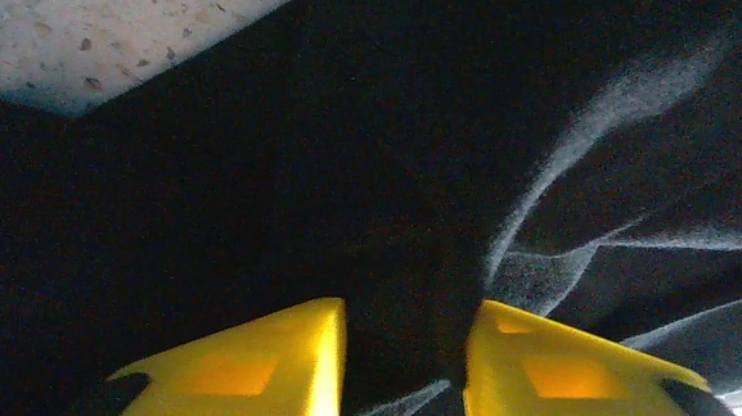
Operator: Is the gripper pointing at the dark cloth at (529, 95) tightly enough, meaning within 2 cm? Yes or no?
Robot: No.
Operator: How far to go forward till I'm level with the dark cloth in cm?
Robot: Roughly 3.0 cm.
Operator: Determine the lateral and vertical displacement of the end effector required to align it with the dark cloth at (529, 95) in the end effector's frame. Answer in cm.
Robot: Right: 2.6 cm and up: 3.4 cm.
